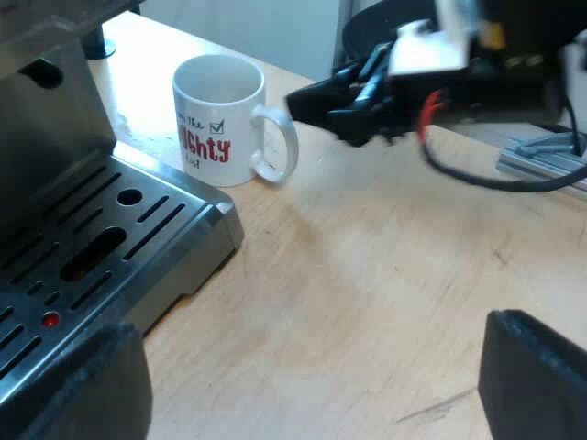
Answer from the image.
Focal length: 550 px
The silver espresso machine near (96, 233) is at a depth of 40 cm.
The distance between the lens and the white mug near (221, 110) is 46 cm.
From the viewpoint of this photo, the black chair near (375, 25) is 107 cm away.
